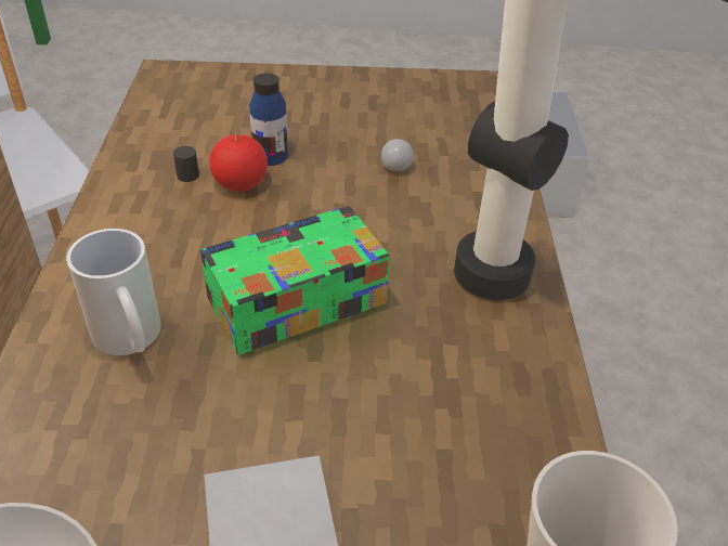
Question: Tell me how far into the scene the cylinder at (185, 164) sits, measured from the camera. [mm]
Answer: It's about 911 millimetres away.

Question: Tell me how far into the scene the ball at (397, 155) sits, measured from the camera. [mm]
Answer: It's about 930 millimetres away.

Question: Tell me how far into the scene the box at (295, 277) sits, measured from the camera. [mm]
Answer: It's about 713 millimetres away.

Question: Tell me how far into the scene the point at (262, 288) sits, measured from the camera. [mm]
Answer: It's about 701 millimetres away.

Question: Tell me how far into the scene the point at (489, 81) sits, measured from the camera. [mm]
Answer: It's about 1134 millimetres away.

